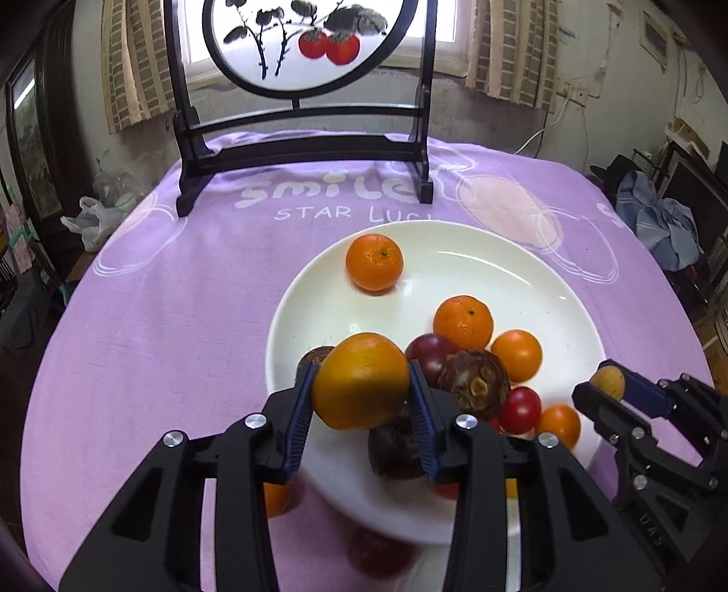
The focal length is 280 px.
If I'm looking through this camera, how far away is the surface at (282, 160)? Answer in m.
0.358 m
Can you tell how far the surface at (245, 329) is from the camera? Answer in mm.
211 mm
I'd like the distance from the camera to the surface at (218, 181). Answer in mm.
386 mm
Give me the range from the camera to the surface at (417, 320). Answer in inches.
8.5 in
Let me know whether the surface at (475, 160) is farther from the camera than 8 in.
yep
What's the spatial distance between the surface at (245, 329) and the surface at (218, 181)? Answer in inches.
12.3 in
